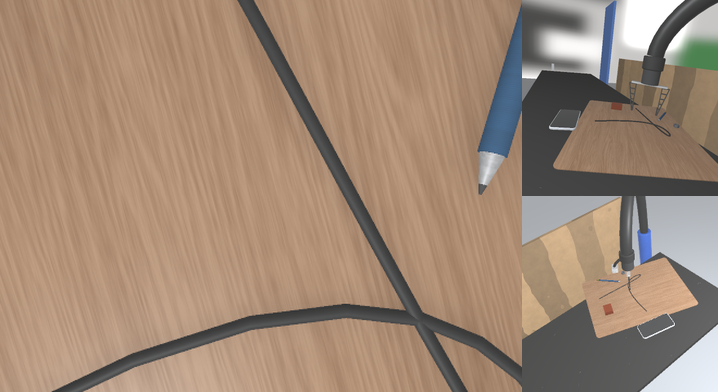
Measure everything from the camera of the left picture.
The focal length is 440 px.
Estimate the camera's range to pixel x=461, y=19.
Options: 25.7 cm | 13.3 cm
13.3 cm
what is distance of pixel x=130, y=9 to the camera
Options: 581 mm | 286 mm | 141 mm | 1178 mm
141 mm
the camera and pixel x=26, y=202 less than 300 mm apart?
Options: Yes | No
Yes
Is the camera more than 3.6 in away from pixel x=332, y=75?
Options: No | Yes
Yes
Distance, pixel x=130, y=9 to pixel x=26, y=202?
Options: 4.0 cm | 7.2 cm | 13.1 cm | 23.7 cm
7.2 cm
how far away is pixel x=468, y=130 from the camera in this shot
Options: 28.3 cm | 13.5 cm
13.5 cm
